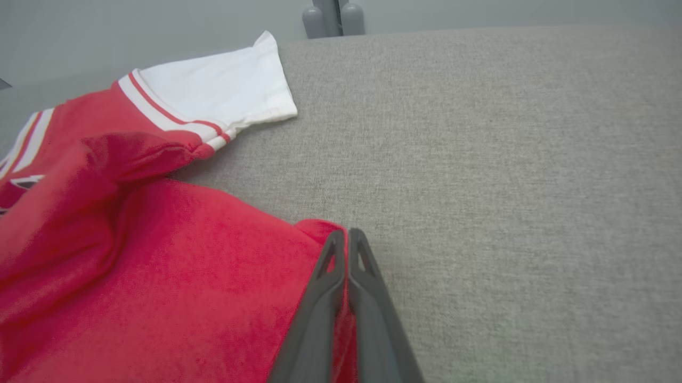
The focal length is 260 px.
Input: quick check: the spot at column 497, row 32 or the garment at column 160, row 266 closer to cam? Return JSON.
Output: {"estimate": "garment at column 160, row 266"}
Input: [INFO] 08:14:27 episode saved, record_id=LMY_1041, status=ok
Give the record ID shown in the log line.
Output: LMY_1041
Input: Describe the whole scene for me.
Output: A gripper with two grey fingers is at a piece of bright red fabric lying on a grey, textured surface. On the left, more red cloth is bunched up beside a white section with red and white stripes. Part of another grey two-pronged object shows at the top edge.
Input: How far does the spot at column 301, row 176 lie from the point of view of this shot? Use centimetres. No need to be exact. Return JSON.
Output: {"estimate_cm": 14}
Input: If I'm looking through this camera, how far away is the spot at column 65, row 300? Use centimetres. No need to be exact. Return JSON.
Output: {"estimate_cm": 12}
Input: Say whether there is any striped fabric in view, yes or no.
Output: Yes, some of the fabric has red and white stripes.
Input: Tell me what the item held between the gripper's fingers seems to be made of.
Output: It seems to be made of soft fabric.
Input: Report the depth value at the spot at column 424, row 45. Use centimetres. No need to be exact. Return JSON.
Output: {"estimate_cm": 19}
